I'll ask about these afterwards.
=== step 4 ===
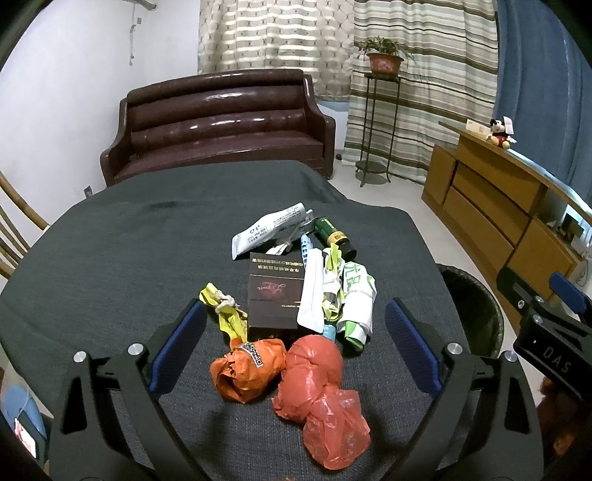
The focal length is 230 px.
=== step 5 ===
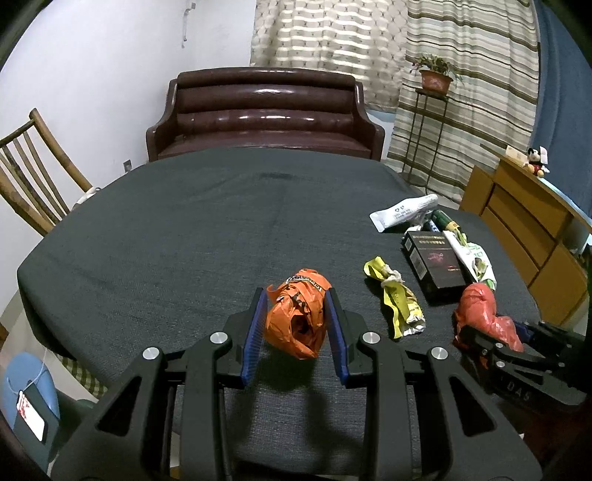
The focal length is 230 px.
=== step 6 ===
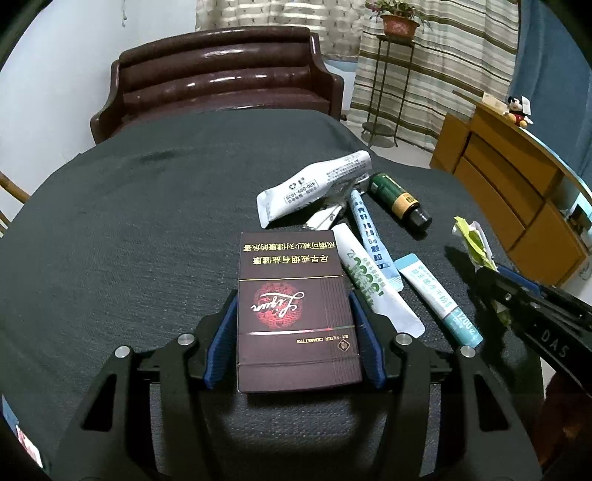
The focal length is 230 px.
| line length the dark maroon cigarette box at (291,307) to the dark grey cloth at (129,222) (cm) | 18.0 |
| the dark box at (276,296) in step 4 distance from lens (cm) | 17.8 |
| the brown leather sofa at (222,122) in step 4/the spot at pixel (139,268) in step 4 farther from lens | brown leather sofa at (222,122) in step 4 |
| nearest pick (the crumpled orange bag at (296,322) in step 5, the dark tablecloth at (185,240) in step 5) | crumpled orange bag |
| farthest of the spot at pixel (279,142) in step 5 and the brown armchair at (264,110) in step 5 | brown armchair at (264,110) in step 5 |
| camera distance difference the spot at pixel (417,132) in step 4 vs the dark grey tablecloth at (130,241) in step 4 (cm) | 138.1 |
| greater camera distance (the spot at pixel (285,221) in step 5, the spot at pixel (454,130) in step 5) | spot at pixel (454,130) in step 5 |
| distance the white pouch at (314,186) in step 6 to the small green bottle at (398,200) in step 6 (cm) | 7.8 |
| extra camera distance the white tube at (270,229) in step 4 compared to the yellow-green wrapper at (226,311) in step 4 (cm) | 7.4 |
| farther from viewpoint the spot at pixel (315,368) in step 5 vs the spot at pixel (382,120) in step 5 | spot at pixel (382,120) in step 5 |
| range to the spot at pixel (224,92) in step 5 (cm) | 169.2 |
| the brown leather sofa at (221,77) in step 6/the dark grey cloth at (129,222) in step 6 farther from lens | brown leather sofa |
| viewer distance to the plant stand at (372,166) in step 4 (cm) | 184.2 |
